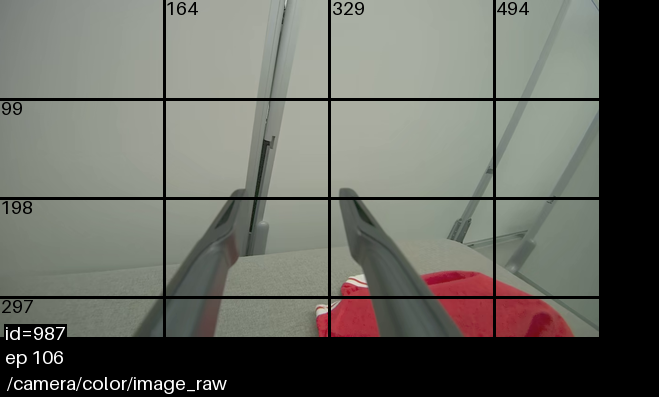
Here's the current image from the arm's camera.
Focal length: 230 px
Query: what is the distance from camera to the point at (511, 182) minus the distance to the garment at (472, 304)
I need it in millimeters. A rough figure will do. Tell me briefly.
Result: Close to 940 millimetres.
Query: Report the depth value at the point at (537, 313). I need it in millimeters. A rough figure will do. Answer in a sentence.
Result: The camera is 189 millimetres from the point at (537, 313).
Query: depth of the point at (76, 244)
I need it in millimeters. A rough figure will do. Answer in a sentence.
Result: It's about 517 millimetres away.
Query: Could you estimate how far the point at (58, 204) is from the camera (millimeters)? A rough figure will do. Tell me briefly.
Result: 471 millimetres or so.
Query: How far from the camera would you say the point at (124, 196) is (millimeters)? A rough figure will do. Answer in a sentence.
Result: That's 518 millimetres.
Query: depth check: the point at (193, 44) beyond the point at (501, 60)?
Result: no
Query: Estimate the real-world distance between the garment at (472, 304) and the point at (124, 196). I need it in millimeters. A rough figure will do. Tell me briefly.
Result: Straight line: 649 millimetres.
